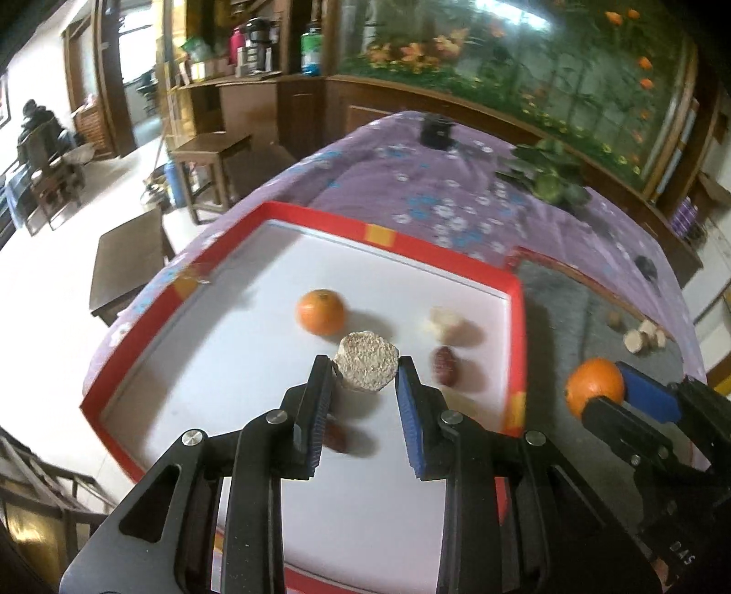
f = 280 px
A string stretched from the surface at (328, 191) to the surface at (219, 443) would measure 32.2 centimetres.
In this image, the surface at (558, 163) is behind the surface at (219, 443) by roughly 26.0 centimetres.
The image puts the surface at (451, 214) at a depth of 33.2 centimetres.
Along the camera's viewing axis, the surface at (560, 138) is 93.1 centimetres out.
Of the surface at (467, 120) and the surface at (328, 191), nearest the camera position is the surface at (328, 191).
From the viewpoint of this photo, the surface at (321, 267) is 24.4 centimetres away.
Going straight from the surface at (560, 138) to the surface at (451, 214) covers 121.8 centimetres.
